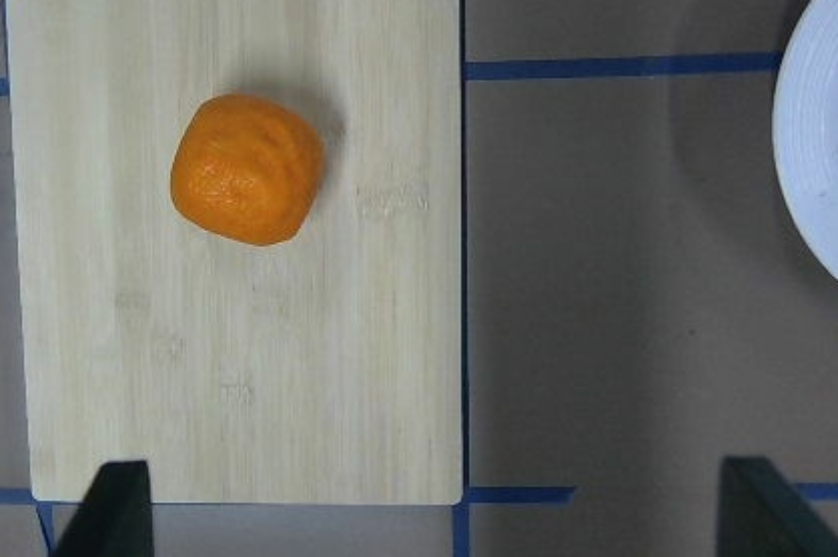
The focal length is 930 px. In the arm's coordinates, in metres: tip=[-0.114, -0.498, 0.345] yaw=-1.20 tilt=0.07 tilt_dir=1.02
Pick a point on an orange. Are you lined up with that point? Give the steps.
Orange: pixel (247, 169)
Spot straight below the gripper: (409, 219)
Error right in the image ≈ -0.076 m
Error up in the image ≈ 0.035 m
Image right, in the arm's axes = (cos(yaw), sin(yaw)) = (cos(-1.20), sin(-1.20)) = (0.362, -0.932)
Image up, in the arm's axes = (-sin(yaw), cos(yaw)) = (0.932, 0.362)
Move = error right × image right + error up × image up = -0.076 × (0.362, -0.932) + 0.035 × (0.932, 0.362) = (0.005, 0.084) m
New position = tip + move = (-0.114, -0.498) + (0.005, 0.084) = (-0.109, -0.414) m
Length of the move = √(0.005² + 0.084²) = 0.084 m
Lined up (within 0.02 m)? 0.084 ≥ 0.02, so no
